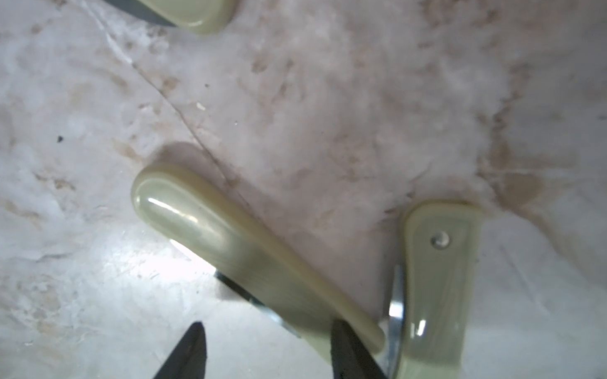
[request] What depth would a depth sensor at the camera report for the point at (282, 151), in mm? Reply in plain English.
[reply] That's 92 millimetres.
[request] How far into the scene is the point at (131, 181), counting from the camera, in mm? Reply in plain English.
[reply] Estimated at 94 millimetres.
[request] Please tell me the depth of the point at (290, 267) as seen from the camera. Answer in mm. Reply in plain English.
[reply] Somewhere near 94 millimetres.
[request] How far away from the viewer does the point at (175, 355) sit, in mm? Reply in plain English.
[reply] The point at (175, 355) sits about 75 millimetres away.
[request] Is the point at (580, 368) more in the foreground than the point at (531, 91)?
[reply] No
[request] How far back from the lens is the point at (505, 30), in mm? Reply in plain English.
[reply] It's about 84 millimetres away.
